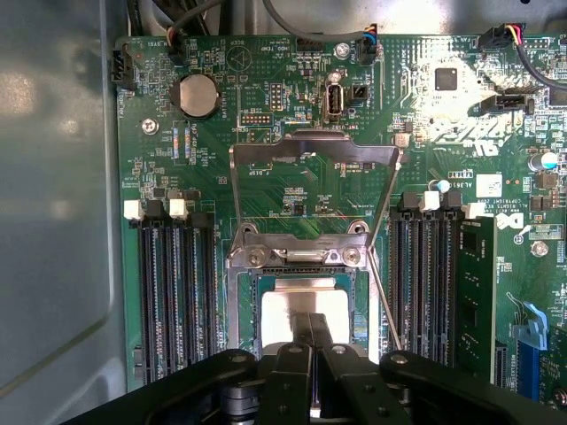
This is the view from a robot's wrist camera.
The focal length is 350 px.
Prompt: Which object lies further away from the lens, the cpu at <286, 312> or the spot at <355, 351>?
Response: cpu at <286, 312>

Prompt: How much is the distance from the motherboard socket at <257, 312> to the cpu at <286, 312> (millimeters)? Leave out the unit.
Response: 15

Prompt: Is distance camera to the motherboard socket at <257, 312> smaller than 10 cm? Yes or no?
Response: no

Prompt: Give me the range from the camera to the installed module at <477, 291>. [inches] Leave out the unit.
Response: 6.2

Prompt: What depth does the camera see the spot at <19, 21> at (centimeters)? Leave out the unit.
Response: 10.8

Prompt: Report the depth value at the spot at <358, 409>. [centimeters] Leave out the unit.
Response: 7.5

